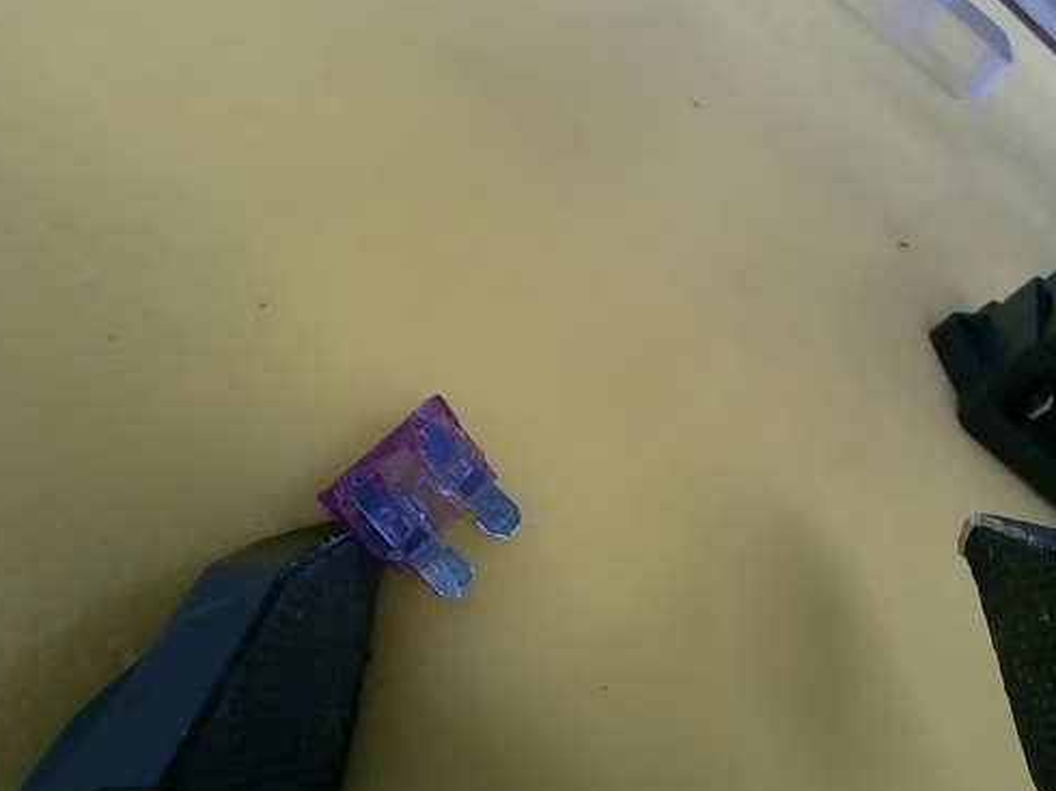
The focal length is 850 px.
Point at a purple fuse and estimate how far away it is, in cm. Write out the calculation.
Pixel: (414, 490)
Opposite edges: (376, 557), (485, 459)
Size in pixels = √((485 - 376)² + (557 - 459)²) = 147 px
Actual size ≈ 1.7 cm
Depth = focal length × actual size / size in pixels = 850 × 1.7 / 147 = 9.8 cm
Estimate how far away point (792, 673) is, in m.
0.113
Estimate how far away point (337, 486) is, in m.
0.087
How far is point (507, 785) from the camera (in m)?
0.089
